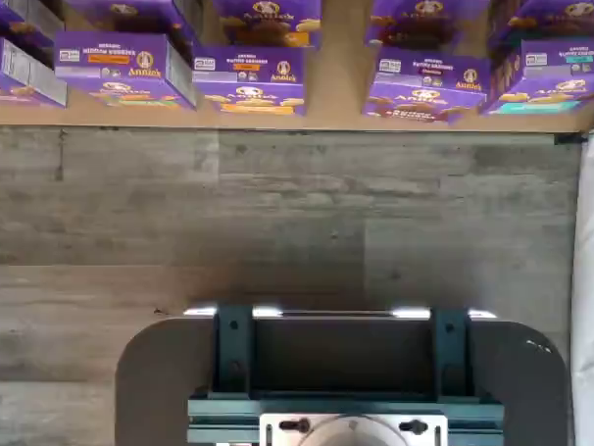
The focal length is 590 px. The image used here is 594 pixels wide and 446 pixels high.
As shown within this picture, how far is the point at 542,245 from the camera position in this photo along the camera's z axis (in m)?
0.980

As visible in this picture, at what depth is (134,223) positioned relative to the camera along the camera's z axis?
3.306ft

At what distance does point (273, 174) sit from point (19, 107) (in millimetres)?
418

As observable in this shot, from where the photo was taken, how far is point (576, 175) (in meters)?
0.978

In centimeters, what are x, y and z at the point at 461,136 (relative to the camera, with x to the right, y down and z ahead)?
(27.3, -14.3, 98.5)

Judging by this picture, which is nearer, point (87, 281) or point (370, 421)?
point (370, 421)

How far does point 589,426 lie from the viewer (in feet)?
3.153

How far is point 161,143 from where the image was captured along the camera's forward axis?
1007 millimetres

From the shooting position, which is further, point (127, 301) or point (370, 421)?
point (127, 301)

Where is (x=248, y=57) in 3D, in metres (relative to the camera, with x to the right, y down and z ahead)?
(-0.059, -0.202, 0.728)

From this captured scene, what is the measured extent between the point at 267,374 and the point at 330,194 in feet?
1.345

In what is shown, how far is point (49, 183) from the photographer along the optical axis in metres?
1.014

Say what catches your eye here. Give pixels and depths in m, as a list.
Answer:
- grey wood-grain floor (272,221): 0.999 m

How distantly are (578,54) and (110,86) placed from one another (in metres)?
0.589

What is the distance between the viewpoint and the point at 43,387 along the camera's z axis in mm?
1012

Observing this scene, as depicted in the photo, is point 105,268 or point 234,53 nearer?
point 234,53

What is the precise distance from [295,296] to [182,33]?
0.449 m

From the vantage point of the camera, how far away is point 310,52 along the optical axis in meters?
0.925
